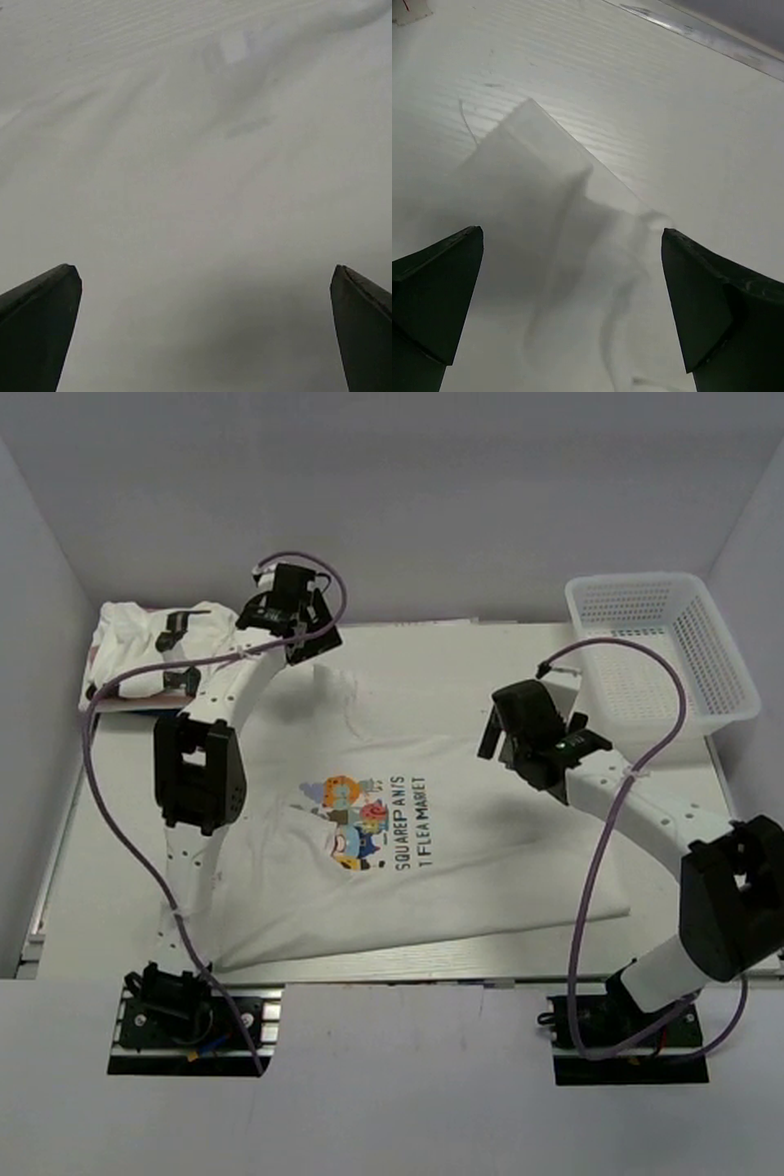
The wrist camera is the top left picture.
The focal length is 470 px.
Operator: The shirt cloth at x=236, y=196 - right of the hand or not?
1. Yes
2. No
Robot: 1. Yes
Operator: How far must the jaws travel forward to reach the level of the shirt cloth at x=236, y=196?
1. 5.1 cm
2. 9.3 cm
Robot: 2. 9.3 cm
